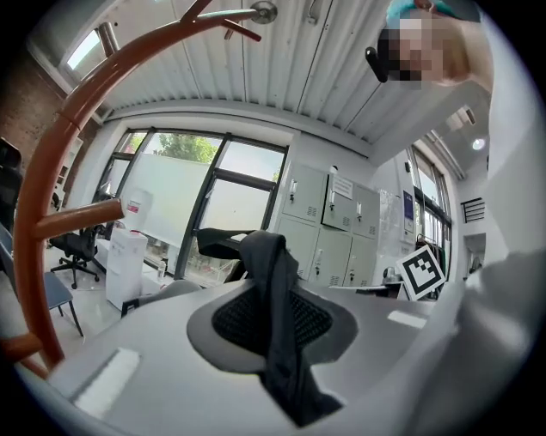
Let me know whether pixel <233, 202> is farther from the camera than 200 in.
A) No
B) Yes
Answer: A) No
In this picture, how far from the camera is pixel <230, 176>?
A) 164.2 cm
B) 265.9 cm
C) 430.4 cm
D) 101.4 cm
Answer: A) 164.2 cm
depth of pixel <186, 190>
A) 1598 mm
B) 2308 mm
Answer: A) 1598 mm
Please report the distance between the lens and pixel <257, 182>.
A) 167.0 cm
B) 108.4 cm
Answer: A) 167.0 cm
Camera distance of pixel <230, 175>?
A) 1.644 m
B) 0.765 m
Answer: A) 1.644 m
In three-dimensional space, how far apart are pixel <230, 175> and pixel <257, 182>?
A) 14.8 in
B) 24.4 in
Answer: A) 14.8 in
